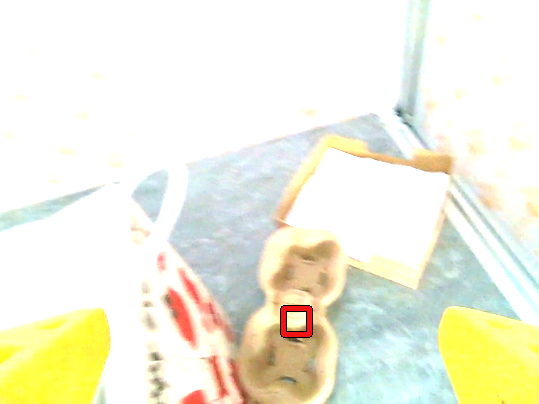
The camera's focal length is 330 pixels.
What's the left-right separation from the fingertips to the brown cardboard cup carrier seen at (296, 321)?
0.027 m to the right
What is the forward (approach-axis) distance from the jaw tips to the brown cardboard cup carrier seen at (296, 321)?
0.218 m
